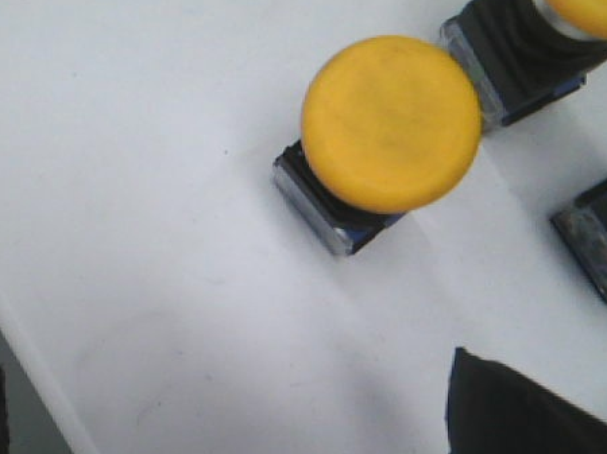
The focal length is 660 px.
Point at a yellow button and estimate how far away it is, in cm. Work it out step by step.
Pixel: (391, 107)
Endpoints: (302, 124), (480, 124)
Size in pixels = 480 - 302 = 178 px
Physical size ≈ 3.8 cm
Distance = focal length · physical size / size in pixels = 660 · 3.8 / 178 = 14.1 cm
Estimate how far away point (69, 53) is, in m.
0.22
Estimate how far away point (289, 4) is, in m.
0.22
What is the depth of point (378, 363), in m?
0.21
